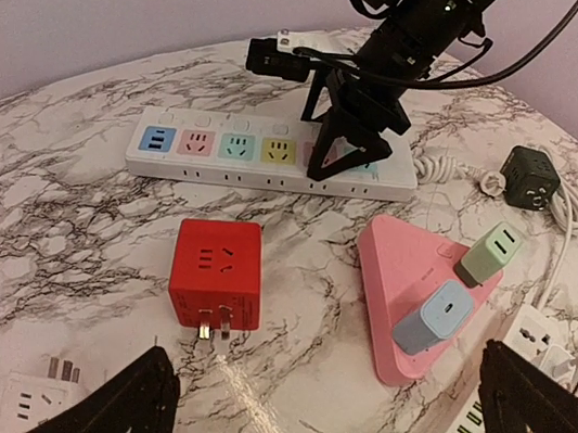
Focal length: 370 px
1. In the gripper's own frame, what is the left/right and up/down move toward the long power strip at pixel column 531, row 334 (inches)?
Move 6.7 inches right and 5.2 inches down.
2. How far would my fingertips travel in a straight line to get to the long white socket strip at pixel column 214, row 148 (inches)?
It measures 11.8 inches.
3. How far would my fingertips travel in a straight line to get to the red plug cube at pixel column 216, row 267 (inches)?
It measures 5.9 inches.
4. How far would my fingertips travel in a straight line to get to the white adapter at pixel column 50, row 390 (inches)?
It measures 6.8 inches.
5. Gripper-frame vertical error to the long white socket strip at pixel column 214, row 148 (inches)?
Move the gripper 1.3 inches down.
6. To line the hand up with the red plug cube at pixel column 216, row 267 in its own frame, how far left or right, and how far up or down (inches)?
Go 2.8 inches left and 2.3 inches down.
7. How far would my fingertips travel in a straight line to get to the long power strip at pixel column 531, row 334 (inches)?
It measures 9.6 inches.
